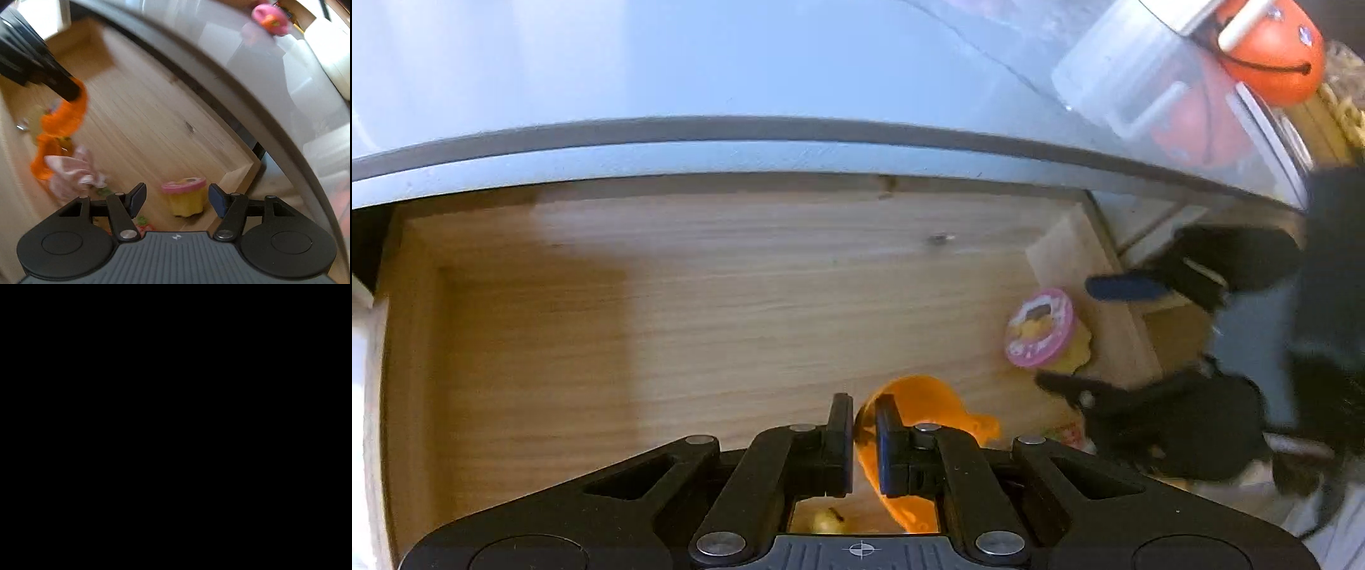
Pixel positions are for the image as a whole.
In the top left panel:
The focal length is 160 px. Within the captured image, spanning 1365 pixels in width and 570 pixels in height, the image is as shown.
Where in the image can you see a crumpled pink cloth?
[72, 170]

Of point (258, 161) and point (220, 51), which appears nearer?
point (220, 51)

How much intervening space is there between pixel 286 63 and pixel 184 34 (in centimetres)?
11.1

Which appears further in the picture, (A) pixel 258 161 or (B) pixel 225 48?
(A) pixel 258 161

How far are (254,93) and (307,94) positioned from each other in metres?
0.087

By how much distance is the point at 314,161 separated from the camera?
0.082 m

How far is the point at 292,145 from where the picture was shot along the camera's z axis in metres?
0.082

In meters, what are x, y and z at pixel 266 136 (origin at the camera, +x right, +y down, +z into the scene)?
(0.054, -0.007, 0.090)

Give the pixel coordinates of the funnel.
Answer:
(63, 118)

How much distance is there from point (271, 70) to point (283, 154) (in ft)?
0.222

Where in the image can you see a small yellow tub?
[186, 196]

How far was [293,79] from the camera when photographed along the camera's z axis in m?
0.112

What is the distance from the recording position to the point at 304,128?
0.296 feet

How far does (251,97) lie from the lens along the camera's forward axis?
0.084 meters

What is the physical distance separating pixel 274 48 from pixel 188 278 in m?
0.194

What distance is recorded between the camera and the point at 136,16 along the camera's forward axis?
0.297 feet

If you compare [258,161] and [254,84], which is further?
[258,161]

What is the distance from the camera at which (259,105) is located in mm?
84

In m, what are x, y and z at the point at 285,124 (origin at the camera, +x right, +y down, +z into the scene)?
(0.066, -0.014, 0.084)

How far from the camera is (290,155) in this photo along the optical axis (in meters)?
0.084
